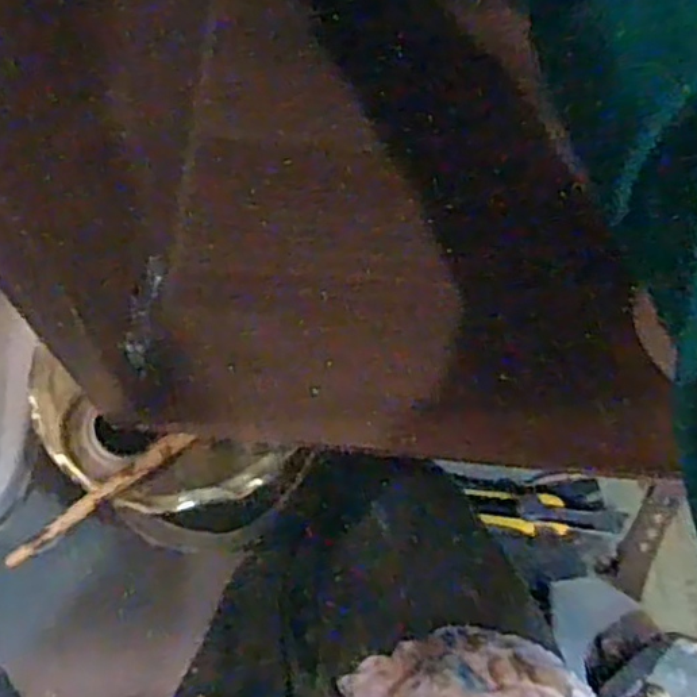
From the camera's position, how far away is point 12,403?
47.6cm

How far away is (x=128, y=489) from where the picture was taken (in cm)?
43.4

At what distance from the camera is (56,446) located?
0.444 metres

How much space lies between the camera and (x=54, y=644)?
597 mm

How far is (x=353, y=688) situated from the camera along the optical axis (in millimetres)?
501

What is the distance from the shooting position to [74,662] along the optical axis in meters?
0.601

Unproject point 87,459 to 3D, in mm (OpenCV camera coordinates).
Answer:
(-138, 57, 442)

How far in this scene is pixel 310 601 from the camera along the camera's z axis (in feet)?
1.790

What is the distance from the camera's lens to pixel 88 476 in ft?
1.436

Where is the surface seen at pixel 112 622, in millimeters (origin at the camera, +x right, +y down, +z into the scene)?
(-172, 194, 617)

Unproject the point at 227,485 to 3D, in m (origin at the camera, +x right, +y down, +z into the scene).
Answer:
(-0.064, 0.069, 0.440)

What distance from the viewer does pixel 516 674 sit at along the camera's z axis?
0.485 meters
